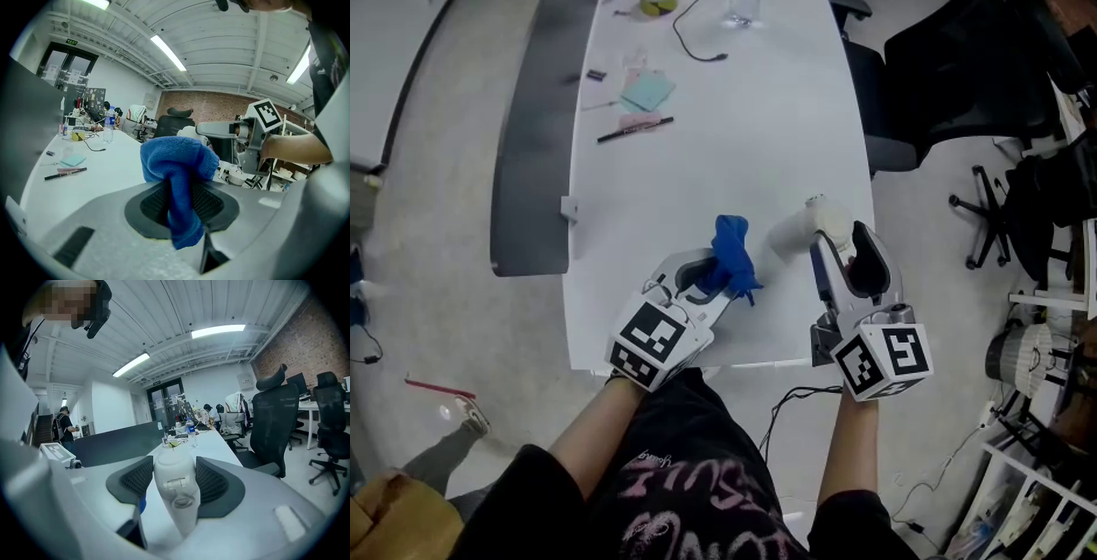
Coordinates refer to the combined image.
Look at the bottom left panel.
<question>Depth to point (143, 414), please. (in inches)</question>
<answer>Looks like 143.8 inches.</answer>
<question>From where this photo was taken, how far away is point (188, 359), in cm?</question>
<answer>Approximately 230.5 centimeters.</answer>
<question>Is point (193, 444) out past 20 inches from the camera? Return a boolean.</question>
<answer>true</answer>
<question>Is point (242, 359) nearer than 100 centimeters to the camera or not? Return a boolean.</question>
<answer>false</answer>
